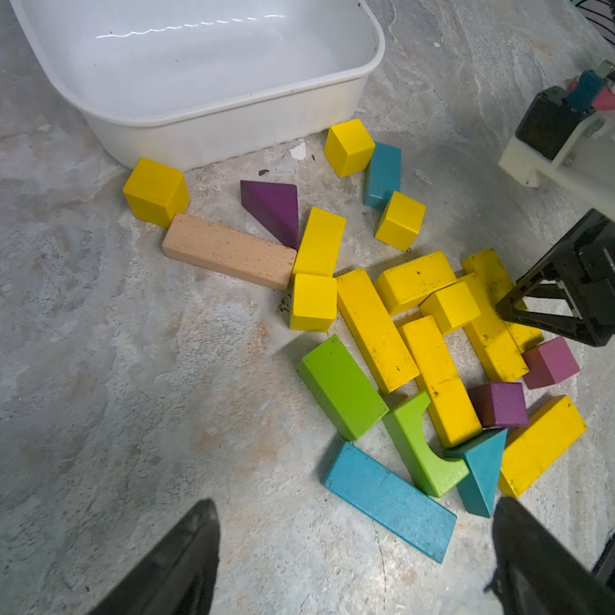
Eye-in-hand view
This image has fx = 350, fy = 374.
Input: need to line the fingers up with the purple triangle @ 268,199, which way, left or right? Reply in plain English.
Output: My answer: left.
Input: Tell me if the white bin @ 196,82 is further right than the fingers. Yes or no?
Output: No
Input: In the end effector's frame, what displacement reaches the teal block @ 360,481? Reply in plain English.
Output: Shift 0.3 cm right, 10.3 cm down and 9.1 cm forward.
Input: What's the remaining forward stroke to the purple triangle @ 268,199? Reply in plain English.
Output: 20.1 cm or so.
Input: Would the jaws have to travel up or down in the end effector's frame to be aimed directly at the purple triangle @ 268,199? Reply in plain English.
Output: Move the gripper up.
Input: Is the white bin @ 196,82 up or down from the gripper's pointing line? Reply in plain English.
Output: In the gripper's frame, pointing straight at the white bin @ 196,82 requires the gripper to move up.
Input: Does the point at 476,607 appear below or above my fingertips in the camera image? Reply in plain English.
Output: The point at 476,607 appears below the fingertips in the camera image.
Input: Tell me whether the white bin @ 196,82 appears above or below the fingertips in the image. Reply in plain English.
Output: In the image, the white bin @ 196,82 is above the fingertips.
